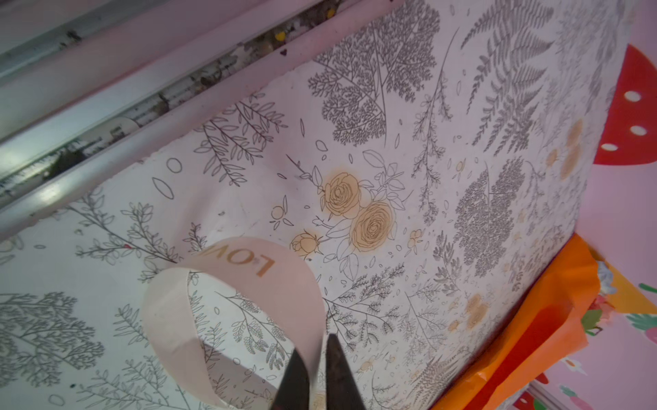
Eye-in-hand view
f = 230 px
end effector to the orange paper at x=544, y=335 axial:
17 cm.
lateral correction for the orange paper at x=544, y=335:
35 cm right.
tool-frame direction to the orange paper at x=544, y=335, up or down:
Down.
